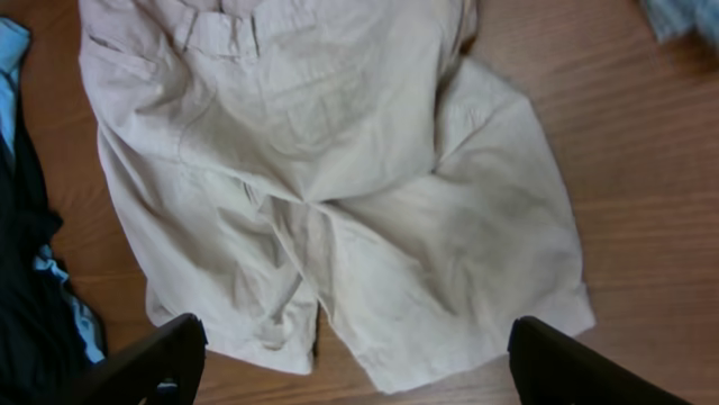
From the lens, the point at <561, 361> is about 7.2 centimetres away.
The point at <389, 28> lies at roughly 34.1 centimetres from the camera.
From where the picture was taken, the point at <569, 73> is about 29.8 centimetres away.
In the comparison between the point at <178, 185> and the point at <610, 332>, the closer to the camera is the point at <610, 332>.
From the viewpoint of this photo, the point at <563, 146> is 30.7 centimetres away.
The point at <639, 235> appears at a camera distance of 29.7 centimetres.
